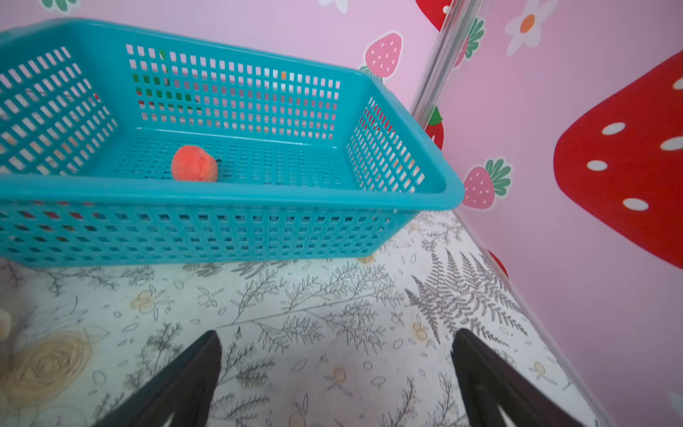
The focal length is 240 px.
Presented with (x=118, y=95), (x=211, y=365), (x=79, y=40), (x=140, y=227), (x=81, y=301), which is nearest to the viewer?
(x=211, y=365)

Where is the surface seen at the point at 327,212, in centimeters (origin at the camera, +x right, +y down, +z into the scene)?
(-0.7, 0.3, 16.0)

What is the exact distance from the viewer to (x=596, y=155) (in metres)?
0.237

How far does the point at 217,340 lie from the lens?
3.64 inches

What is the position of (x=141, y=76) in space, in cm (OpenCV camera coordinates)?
(-23.3, -14.6, 28.3)

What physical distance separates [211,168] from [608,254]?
15.50 inches

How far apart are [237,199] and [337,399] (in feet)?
0.460

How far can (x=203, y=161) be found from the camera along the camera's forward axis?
237mm

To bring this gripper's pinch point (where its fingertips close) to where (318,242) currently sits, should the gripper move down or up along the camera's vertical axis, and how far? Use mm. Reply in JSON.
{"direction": "up", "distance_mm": 24}

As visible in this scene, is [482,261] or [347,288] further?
[482,261]

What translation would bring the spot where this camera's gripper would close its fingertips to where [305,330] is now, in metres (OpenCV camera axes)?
(-0.024, 0.039, 0.093)

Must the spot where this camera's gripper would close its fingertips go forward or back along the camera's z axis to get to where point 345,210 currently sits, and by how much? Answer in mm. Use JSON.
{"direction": "forward", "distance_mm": 67}

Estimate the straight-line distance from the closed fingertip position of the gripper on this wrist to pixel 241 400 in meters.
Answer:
0.103

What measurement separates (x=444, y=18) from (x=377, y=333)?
1.552 ft

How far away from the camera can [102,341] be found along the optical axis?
6.15 inches

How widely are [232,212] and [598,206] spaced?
13.09 inches

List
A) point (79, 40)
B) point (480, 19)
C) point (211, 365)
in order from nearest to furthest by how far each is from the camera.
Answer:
point (211, 365) → point (79, 40) → point (480, 19)

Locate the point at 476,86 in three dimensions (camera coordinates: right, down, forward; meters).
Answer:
(0.218, -0.179, 0.377)

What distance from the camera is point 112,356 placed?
0.152 m

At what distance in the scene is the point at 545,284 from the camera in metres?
0.279

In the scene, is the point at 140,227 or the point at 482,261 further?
the point at 482,261

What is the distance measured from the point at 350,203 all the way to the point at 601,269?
0.889 feet

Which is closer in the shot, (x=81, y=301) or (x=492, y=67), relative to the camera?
(x=81, y=301)

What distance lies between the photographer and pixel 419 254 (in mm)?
268

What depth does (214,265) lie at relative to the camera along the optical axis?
0.681 ft

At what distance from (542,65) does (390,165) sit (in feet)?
0.738

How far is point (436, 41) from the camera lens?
1.391ft
